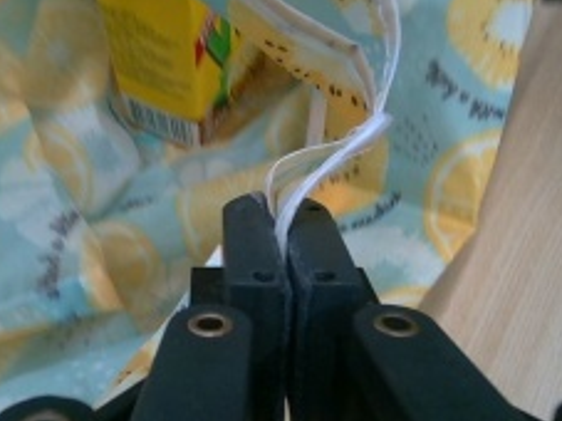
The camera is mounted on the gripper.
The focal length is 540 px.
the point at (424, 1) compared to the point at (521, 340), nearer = the point at (424, 1)
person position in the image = can't see any person
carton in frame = Y
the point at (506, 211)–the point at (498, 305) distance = 43 millimetres
